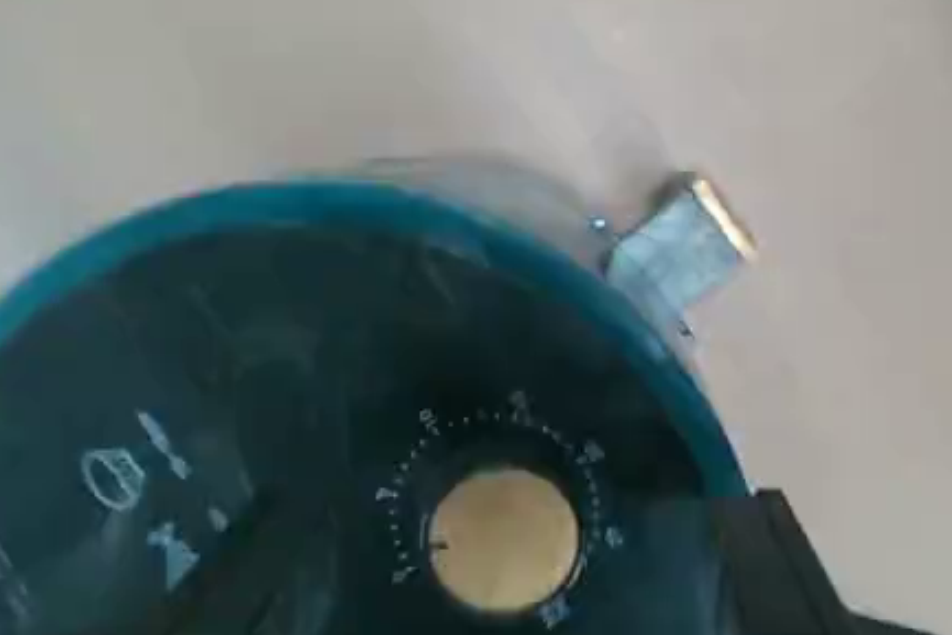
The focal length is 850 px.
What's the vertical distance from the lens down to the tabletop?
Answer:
~45 centimeters
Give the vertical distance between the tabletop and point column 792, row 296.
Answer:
~0 centimeters
